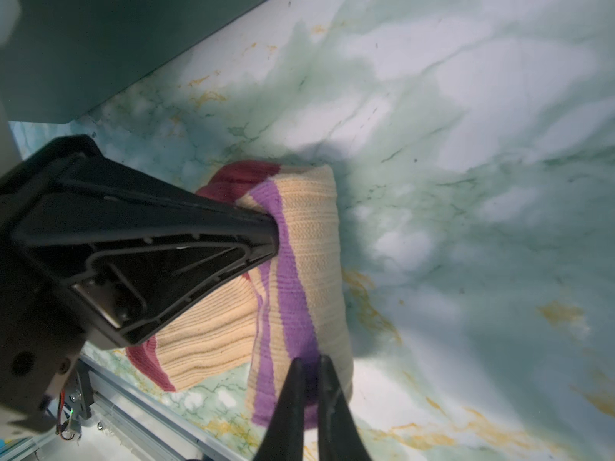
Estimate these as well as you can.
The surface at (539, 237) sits 8.3 centimetres from the camera.
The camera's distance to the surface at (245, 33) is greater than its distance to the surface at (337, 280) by 2.1 centimetres.
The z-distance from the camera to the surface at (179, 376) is 18.8 centimetres.
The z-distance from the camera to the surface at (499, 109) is 8.2 centimetres.
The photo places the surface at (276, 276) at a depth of 10.4 centimetres.
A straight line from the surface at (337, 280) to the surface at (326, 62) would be 8.6 centimetres long.
